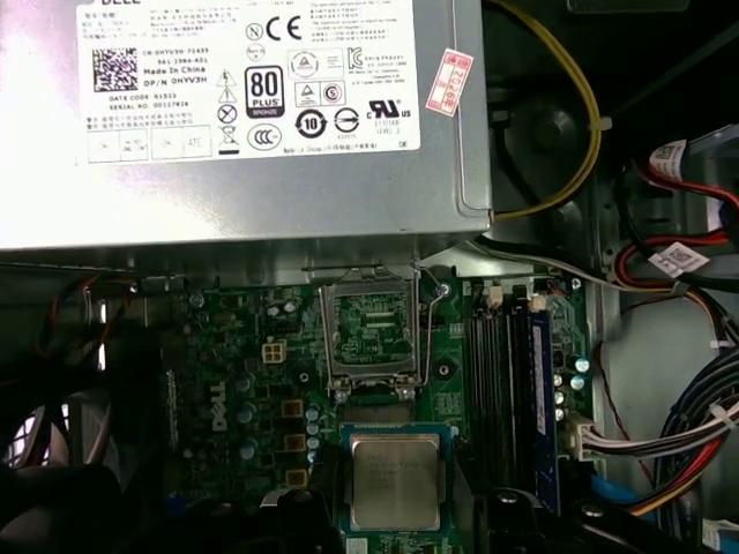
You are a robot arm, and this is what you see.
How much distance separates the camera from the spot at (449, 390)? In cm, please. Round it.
25 cm
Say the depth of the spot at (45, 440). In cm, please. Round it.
14 cm
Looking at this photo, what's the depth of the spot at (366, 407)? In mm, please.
244 mm
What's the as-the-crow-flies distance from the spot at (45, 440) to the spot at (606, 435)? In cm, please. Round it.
26 cm
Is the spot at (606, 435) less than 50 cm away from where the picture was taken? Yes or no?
yes
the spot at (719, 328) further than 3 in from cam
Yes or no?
yes
